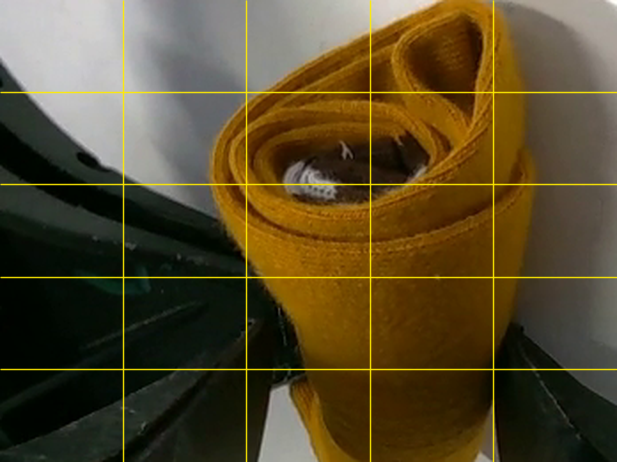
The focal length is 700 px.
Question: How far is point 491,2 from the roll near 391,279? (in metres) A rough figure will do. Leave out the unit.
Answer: 0.05

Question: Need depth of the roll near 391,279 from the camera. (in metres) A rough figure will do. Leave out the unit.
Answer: 0.10

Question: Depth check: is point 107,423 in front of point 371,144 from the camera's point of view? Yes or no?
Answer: Yes

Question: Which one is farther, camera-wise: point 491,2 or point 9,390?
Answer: point 9,390

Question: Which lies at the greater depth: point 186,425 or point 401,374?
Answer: point 401,374

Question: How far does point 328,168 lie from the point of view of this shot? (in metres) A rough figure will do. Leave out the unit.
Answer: 0.13

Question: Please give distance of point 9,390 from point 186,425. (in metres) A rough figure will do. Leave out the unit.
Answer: 0.08

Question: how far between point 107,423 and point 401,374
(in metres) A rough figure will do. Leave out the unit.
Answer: 0.05

